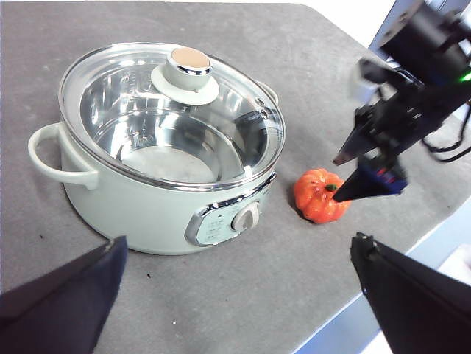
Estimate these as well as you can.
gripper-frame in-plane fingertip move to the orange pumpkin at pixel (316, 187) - Right by 10.9cm, then down by 11.1cm
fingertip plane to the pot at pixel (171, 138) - 37.1cm
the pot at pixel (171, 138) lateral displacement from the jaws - Left by 10.4cm
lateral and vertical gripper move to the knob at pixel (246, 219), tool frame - Right by 0.6cm, then down by 9.5cm
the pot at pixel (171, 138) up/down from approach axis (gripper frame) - Down by 4.8cm
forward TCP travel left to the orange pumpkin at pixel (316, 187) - 33.1cm
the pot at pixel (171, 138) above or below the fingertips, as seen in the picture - Above
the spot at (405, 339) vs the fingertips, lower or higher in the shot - Lower
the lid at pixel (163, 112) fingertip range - 36.8cm
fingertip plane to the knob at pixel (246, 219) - 20.4cm
